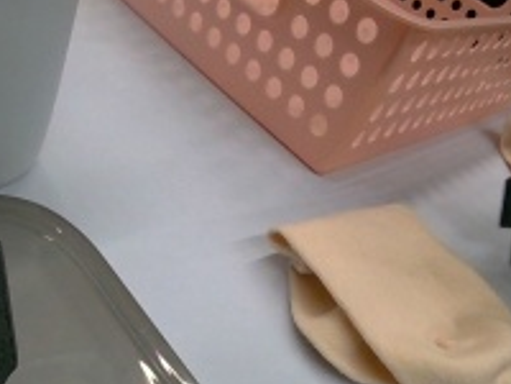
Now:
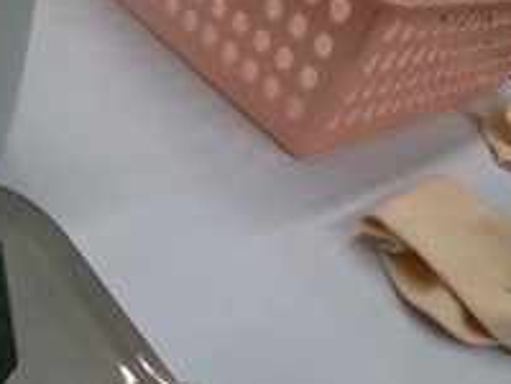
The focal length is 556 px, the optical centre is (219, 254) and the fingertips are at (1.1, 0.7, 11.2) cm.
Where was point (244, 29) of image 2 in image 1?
[268, 47]
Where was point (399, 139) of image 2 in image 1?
[418, 156]
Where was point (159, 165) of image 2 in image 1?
[185, 181]
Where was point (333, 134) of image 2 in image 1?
[355, 151]
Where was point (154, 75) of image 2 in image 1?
[178, 91]
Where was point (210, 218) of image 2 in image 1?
[235, 234]
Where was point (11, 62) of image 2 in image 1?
[48, 83]
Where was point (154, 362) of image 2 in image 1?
[177, 365]
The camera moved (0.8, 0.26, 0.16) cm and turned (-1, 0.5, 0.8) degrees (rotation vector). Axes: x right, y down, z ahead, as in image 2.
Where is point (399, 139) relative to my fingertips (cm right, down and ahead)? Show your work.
Match in image 1: (418, 156)
Lens distortion: small
With the camera's turn undone = (418, 156) rotated by (1, -0.5, -0.8) degrees = (412, 144)
Shift in x = 412 - 399 = 13 px
Pixels from centre = 412 - 219 = 193 px
Depth = (focal length * move right - pixels from centre * move ahead) / shift = (556 * 0.8 - 193 * 0.16) / 13 = (444.8 - 30.88) / 13 = 413.92 / 13 = 31.8 cm
Right of the camera = (x - centre x) * depth / focal length = (399 - 219) * 31.8 / 556 = 10.3 cm
Down from the camera = (y - centre y) * depth / focal length = (139 - 254) * 31.8 / 556 = -6.6 cm
From the fingertips = (right, down, depth) - fingertips = (10.3, -6.6, 31.8) - (1.1, 0.7, 11.2) = (9.2, -7.3, 20.6) cm
Between the fingers? no
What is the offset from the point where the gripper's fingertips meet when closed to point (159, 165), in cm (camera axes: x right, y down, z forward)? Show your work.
Match in image 1: (185, 181)
Lens distortion: small
With the camera's turn undone = (185, 181) rotated by (1, -0.5, -0.8) degrees = (179, 172)
Shift in x = 179 - 159 = 20 px
Pixels from centre = 179 - 219 = -40 px
Depth = (focal length * move right - pixels from centre * move ahead) / shift = (556 * 0.8 - (-40) * 0.16) / 20 = (444.8 - (-6.4)) / 20 = 451.2 / 20 = 22.6 cm
Right of the camera = (x - centre x) * depth / focal length = (159 - 219) * 22.6 / 556 = -2.4 cm
Down from the camera = (y - centre y) * depth / focal length = (165 - 254) * 22.6 / 556 = -3.6 cm
From the fingertips = (right, down, depth) - fingertips = (-2.4, -3.6, 22.6) - (1.1, 0.7, 11.2) = (-3.5, -4.3, 11.4) cm
Between the fingers? no
